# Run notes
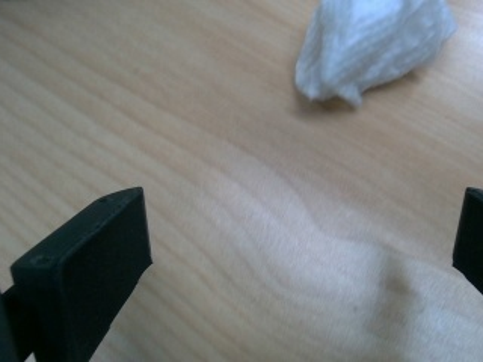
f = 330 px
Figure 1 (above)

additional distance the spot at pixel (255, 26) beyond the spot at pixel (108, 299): 101 mm
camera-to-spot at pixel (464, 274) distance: 84 mm
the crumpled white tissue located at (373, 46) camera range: 127 mm
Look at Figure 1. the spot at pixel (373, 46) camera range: 127 mm
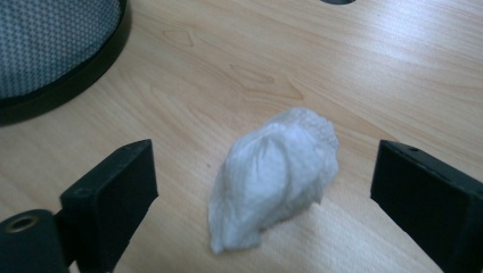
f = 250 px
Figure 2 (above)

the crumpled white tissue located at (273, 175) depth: 117 mm
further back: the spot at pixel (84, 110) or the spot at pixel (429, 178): the spot at pixel (84, 110)
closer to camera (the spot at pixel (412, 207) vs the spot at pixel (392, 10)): the spot at pixel (412, 207)
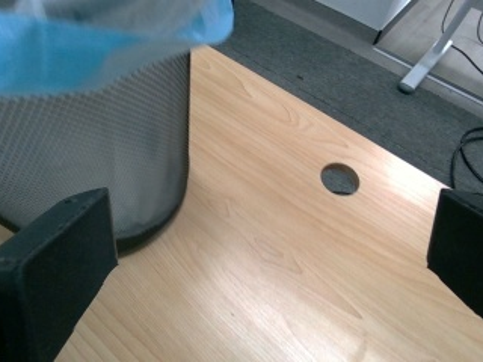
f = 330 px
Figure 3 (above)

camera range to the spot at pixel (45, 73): 118 mm
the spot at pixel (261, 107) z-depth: 473 mm
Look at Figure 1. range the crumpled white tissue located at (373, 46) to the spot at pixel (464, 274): 91 mm
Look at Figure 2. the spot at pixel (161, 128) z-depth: 170 mm
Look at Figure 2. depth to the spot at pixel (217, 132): 169 mm
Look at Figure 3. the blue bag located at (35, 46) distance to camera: 111 mm
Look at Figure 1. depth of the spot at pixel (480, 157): 132 mm
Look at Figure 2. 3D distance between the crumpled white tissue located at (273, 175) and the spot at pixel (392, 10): 210 mm
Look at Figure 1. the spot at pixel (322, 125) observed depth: 145 mm
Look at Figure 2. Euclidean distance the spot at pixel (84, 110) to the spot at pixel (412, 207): 198 mm
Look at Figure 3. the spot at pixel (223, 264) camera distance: 343 mm
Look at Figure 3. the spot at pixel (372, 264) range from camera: 357 mm
